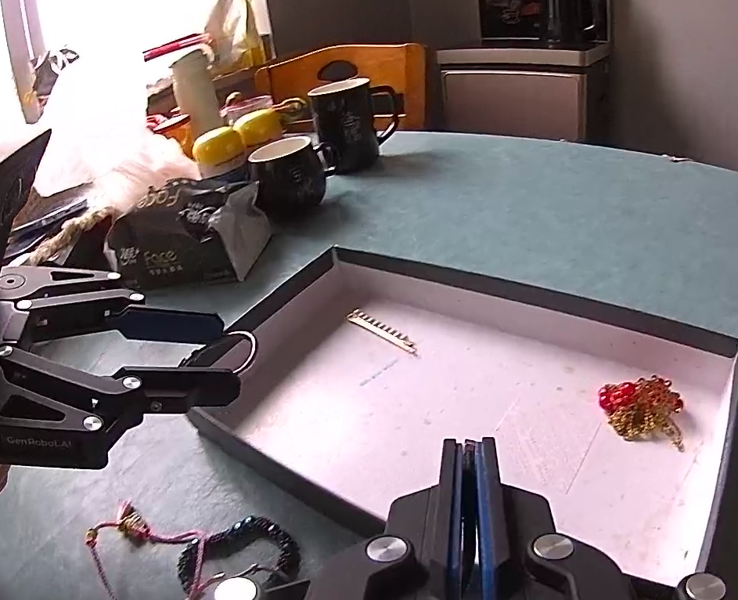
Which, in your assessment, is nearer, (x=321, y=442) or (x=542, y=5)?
(x=321, y=442)

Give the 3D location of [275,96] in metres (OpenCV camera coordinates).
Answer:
(-0.218, -0.443, 0.983)

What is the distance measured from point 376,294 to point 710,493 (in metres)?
0.267

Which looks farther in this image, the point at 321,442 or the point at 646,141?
the point at 646,141

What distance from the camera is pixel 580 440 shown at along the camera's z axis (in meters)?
0.224

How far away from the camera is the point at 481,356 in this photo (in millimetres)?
293

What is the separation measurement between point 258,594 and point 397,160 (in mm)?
620

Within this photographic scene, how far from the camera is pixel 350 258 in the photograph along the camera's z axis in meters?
0.368

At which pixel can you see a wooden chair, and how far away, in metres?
(345,68), 0.902 metres

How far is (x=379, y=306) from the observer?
360 millimetres

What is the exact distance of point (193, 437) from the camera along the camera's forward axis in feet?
0.959

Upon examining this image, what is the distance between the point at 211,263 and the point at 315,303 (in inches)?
5.15

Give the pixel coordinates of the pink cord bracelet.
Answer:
[145,550]

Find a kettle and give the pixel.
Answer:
(565, 16)

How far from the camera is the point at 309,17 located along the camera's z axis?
1.171m

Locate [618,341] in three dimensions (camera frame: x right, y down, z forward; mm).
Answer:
(145, 23, 254)

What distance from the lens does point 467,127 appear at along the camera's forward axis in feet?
4.005

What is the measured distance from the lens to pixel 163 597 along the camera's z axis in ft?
0.658

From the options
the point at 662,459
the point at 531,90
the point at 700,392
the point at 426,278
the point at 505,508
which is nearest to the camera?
the point at 505,508

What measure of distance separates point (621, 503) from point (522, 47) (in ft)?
3.803
